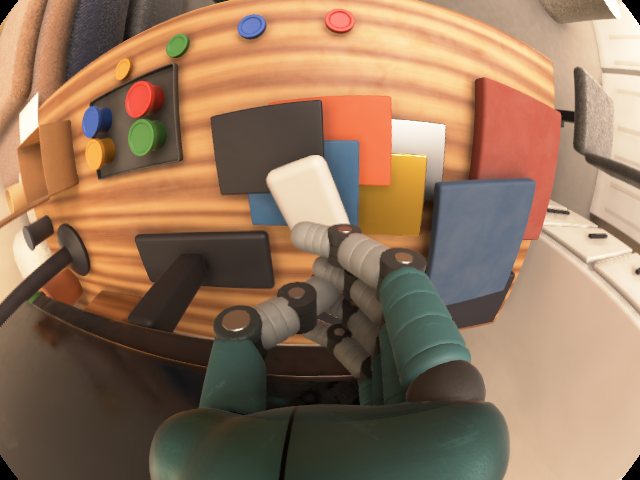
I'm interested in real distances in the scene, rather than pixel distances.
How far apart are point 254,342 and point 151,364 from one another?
12.9cm

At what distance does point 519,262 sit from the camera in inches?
15.51

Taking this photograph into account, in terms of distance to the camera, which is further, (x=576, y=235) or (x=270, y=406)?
(x=576, y=235)

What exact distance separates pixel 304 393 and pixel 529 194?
412mm

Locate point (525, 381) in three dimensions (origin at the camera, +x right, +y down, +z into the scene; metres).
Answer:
(0.586, 0.404, 0.386)

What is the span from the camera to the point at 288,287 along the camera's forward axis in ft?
0.393

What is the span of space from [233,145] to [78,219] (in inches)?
18.70

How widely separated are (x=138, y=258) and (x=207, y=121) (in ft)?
1.060

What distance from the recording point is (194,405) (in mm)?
112

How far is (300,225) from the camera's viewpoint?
0.376 feet

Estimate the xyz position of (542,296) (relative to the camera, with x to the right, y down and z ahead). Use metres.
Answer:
(0.583, 0.148, 0.396)

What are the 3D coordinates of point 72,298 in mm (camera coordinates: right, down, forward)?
(-731, 173, 388)

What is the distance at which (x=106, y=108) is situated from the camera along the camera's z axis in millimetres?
237

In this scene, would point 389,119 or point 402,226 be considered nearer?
point 389,119

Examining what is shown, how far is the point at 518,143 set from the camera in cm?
25.6

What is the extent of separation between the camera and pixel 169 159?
29.9 cm

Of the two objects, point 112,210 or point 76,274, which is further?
point 76,274

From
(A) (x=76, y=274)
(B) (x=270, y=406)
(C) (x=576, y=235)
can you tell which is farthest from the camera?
(A) (x=76, y=274)

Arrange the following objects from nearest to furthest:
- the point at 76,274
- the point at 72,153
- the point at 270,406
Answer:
the point at 270,406 → the point at 72,153 → the point at 76,274

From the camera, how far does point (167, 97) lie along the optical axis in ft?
0.833

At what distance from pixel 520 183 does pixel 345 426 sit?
1.302 feet

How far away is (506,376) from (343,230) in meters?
0.810

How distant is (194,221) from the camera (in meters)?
0.351
